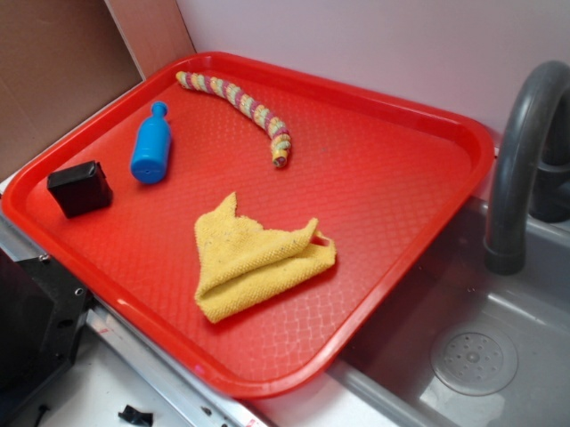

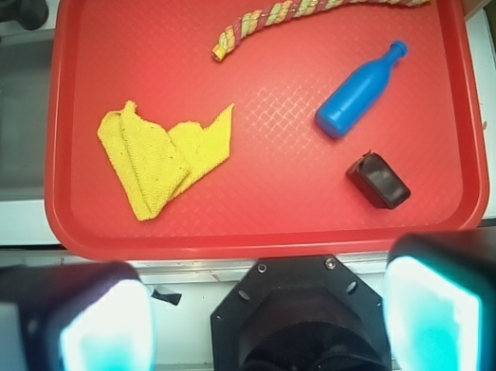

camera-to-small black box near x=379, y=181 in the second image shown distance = 10.2in
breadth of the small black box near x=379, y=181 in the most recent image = 1.9in
